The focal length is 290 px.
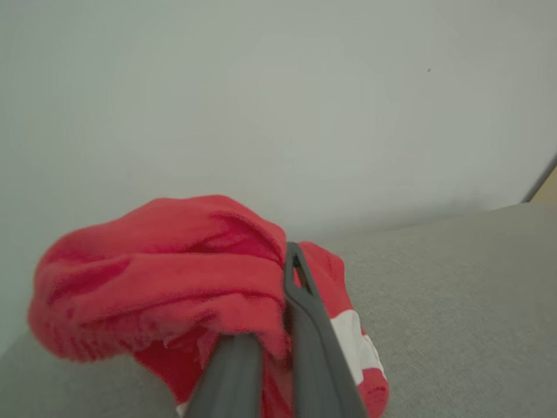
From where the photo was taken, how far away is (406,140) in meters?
0.438

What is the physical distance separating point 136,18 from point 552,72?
0.677 meters

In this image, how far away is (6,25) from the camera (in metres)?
0.199

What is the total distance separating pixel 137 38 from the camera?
0.238 m

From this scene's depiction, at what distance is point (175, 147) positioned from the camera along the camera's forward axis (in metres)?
0.301

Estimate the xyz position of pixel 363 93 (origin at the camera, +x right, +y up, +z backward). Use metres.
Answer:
(0.105, 0.144, -0.359)

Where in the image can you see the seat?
[493,302]

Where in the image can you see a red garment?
[167,278]

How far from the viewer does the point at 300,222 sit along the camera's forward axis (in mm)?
448

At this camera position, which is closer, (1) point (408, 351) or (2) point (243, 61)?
(1) point (408, 351)

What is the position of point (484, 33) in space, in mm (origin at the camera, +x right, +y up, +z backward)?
(278, 237, -379)

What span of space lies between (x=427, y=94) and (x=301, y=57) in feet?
0.687

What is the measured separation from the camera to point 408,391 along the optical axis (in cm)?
16.4

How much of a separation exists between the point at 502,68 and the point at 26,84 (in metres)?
0.599

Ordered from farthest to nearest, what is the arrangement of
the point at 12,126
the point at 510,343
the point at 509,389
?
the point at 12,126 > the point at 510,343 > the point at 509,389

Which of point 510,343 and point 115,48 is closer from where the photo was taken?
point 510,343

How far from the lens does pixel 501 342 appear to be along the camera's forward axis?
19.8 centimetres

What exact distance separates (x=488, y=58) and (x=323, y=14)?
0.958 feet

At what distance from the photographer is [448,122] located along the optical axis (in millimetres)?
453
